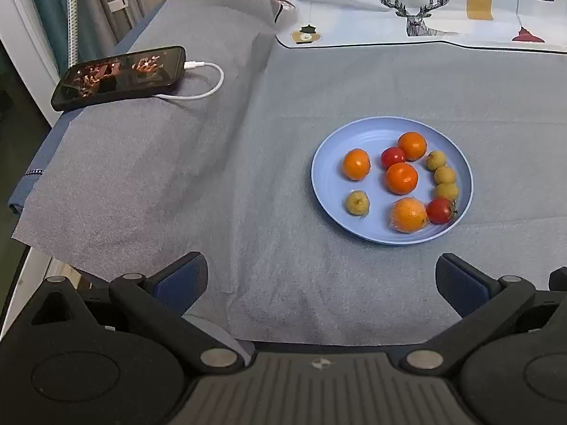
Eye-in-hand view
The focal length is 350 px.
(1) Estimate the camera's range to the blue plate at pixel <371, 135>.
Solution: I'd estimate 46.6 cm.
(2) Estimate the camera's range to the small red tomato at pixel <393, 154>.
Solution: I'd estimate 42.2 cm.
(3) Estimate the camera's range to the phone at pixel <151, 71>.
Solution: I'd estimate 33.0 cm.
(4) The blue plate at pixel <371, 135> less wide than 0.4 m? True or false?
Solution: true
